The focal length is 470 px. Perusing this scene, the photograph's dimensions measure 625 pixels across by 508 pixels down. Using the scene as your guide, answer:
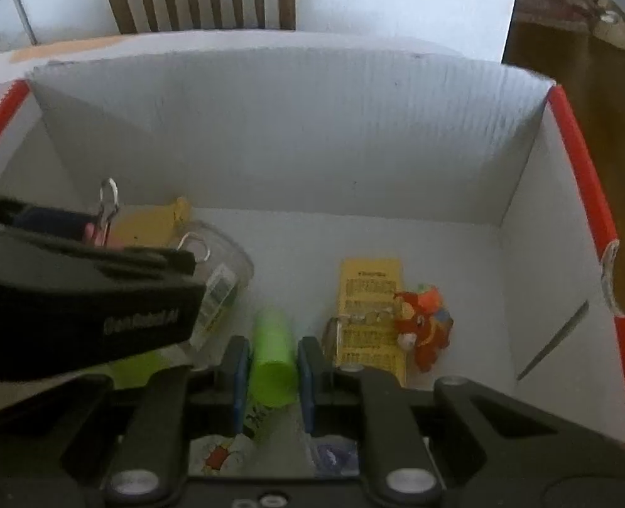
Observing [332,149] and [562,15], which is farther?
[562,15]

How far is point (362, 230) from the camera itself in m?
0.271

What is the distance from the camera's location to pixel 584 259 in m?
0.156

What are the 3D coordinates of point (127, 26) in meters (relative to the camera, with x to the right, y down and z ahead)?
(-0.434, -0.546, 0.961)

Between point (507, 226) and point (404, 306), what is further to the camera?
point (507, 226)

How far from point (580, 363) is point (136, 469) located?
157 mm

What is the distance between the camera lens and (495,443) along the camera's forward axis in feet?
0.218

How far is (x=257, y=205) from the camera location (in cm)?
27.7

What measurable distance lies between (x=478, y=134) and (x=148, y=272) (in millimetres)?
177

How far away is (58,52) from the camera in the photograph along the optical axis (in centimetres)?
41.4

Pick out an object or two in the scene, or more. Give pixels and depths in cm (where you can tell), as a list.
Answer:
- binder clip [103,211]
- green tube [274,350]: 13.1 cm

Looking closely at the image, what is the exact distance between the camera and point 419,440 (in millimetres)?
70

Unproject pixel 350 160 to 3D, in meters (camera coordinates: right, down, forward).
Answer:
(0.020, -0.049, 0.244)

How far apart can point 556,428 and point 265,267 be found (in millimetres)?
202

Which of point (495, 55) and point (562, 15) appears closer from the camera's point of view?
point (495, 55)

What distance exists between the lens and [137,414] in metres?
0.074

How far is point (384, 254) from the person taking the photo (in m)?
0.261

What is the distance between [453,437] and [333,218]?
205 mm
